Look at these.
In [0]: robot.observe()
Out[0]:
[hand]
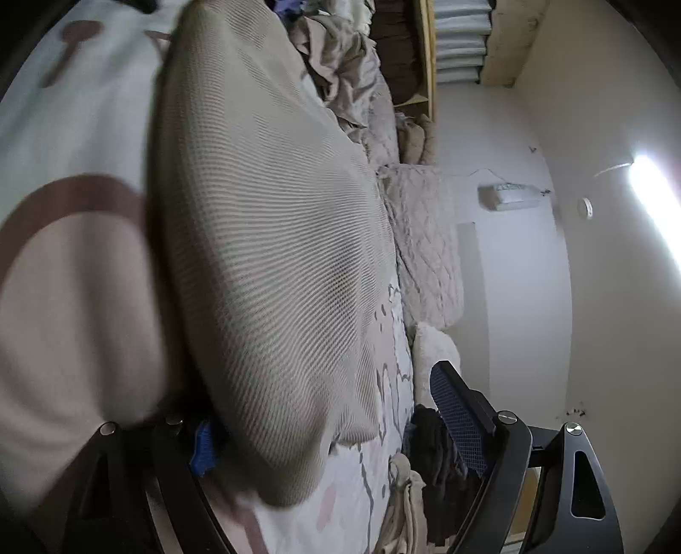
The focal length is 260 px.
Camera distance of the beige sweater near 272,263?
9.3cm
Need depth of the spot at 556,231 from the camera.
107.0cm
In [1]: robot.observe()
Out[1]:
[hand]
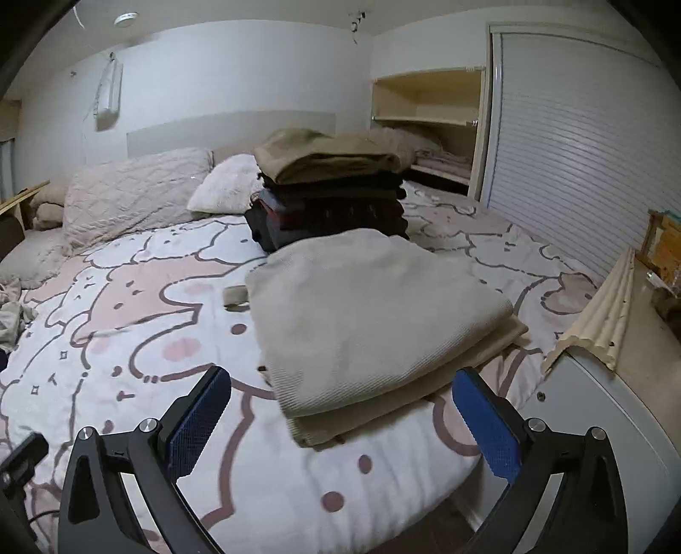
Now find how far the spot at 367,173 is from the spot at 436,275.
23.3cm
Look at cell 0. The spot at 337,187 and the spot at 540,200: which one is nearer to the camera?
the spot at 337,187
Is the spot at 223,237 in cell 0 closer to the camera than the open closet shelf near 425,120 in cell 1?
yes
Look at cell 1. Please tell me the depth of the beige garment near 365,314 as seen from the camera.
27.5cm
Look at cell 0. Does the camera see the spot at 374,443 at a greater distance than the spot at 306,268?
yes
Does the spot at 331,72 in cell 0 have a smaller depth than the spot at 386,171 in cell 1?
yes
